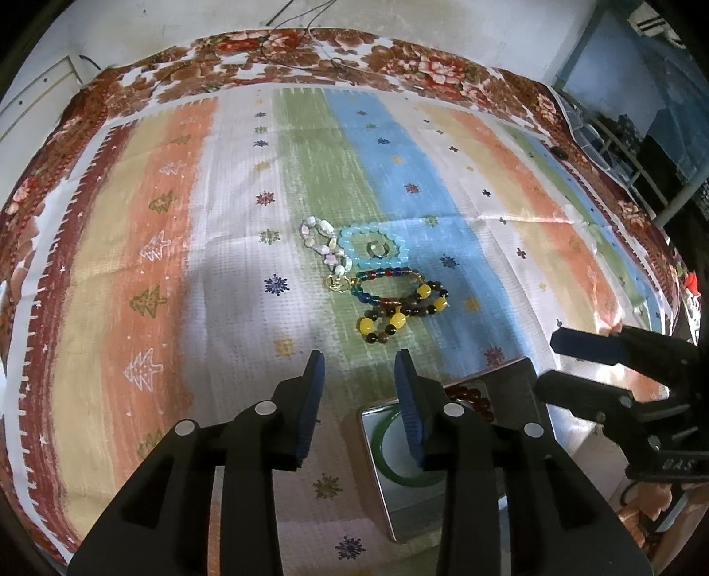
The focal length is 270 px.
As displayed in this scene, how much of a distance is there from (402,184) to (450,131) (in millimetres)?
270

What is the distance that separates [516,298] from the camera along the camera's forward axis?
11.49 inches

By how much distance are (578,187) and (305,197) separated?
0.798 metres

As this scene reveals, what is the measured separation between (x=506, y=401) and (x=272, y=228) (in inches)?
11.11

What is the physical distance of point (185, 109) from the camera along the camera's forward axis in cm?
36.2

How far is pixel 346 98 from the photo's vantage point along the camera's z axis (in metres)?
0.463

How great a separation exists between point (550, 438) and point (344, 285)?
218 millimetres

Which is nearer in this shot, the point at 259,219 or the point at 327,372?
the point at 327,372

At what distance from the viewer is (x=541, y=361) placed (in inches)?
10.02

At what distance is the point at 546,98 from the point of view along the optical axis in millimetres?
747

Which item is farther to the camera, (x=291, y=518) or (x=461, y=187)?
(x=461, y=187)

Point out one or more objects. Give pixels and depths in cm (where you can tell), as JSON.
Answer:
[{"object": "light blue bead bracelet", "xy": [375, 246]}, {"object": "metal tin", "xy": [527, 377], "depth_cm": 17.7}, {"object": "dark red bead bracelet", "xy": [474, 397]}, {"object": "green bangle", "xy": [382, 448]}, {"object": "multicoloured glass bead bracelet", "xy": [381, 277]}, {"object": "pale stone bracelet", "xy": [324, 242]}]

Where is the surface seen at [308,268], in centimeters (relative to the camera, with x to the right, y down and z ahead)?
(-4.9, -2.3, 25.8)

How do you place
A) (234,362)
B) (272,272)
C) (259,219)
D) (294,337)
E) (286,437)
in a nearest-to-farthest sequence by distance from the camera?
(286,437), (234,362), (294,337), (272,272), (259,219)

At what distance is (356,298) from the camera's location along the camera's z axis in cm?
25.4

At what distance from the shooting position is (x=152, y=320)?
19.3cm

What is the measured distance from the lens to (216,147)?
31.6cm

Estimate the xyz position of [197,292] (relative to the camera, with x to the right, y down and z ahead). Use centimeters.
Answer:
(-14.8, 0.0, 21.8)
